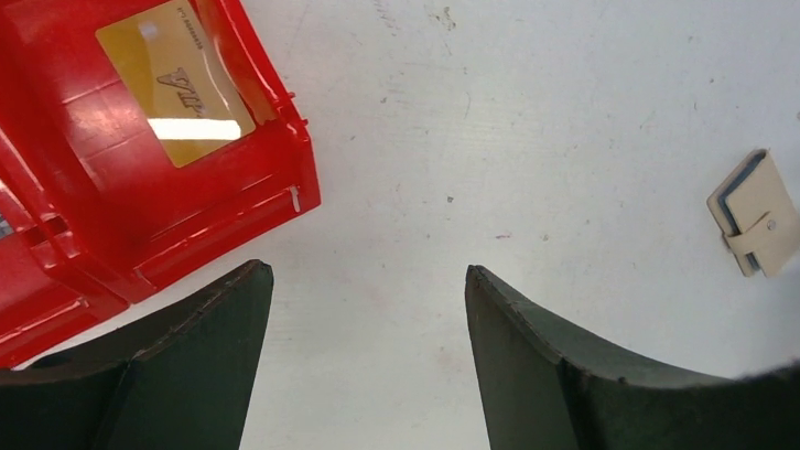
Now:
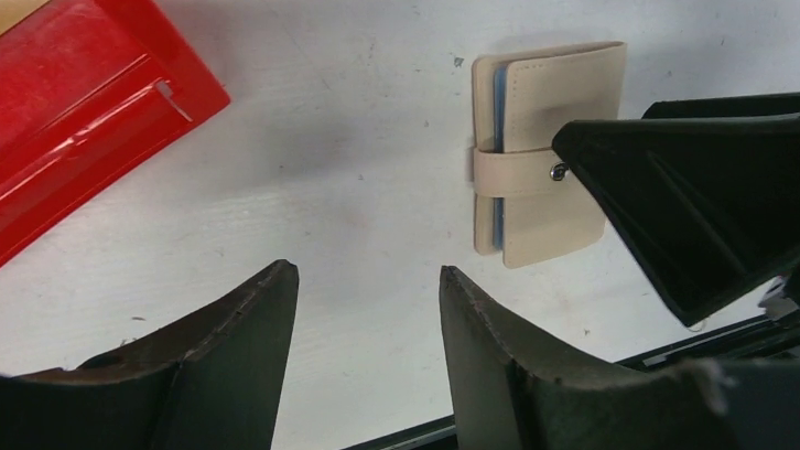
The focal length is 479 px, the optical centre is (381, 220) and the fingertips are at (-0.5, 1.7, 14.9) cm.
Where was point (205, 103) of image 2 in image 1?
[310, 201]
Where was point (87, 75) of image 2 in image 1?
[237, 182]
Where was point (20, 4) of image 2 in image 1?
[217, 143]
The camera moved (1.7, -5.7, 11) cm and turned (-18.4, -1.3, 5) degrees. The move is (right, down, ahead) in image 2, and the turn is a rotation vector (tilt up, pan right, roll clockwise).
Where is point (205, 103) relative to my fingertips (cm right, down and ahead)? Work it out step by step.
Match in image 1: (310, 201)
Lens distortion: small
Without the rotation = (310, 201) rotated by (18.4, 1.3, -5) degrees = (308, 46)
Parallax in x = 308 − 205 = 103 px
Pixels from centre = 308 − 381 = -73 px
Depth = (focal length × move right − pixels from centre × move ahead) / parallax = (479 × 1.7 − (-73) × 11) / 103 = (814.3 − (-803)) / 103 = 1617.3 / 103 = 15.7 cm
Right of the camera = (x − centre x) × depth / focal length = (205 − 381) × 15.7 / 479 = -5.8 cm
Down from the camera = (y − centre y) × depth / focal length = (103 − 220) × 15.7 / 479 = -3.8 cm
Offset = (right, down, depth) − fingertips = (-5.8, -3.8, 15.7) − (-0.5, 1.7, 14.9) = (-5.3, -5.5, 0.8) cm
Would the fingertips close on that exact spot? no
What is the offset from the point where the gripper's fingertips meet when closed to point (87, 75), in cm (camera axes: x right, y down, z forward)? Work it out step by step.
Match in image 1: (237, 182)
Lens distortion: small
Without the rotation = (237, 182) rotated by (18.4, 1.3, -5) degrees = (228, 32)
Parallax in x = 228 − 87 = 141 px
Pixels from centre = 228 − 381 = -153 px
Depth = (focal length × move right − pixels from centre × move ahead) / parallax = (479 × 1.7 − (-153) × 11) / 141 = (814.3 − (-1683)) / 141 = 2497.3 / 141 = 17.7 cm
Right of the camera = (x − centre x) × depth / focal length = (87 − 381) × 17.7 / 479 = -10.9 cm
Down from the camera = (y − centre y) × depth / focal length = (75 − 220) × 17.7 / 479 = -5.4 cm
Offset = (right, down, depth) − fingertips = (-10.9, -5.4, 17.7) − (-0.5, 1.7, 14.9) = (-10.4, -7.1, 2.8) cm
Would the fingertips close on that exact spot? no
